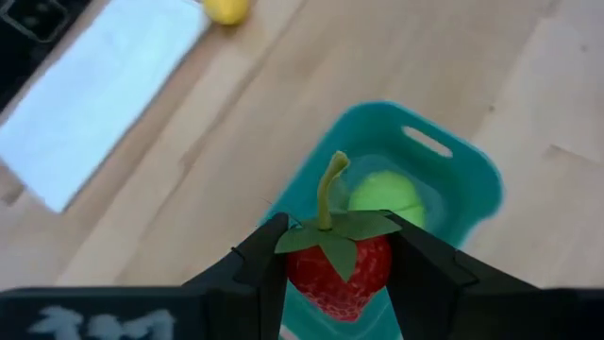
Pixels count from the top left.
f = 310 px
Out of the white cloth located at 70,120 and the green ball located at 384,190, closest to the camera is the green ball.
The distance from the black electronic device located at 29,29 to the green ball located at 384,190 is 38 cm.
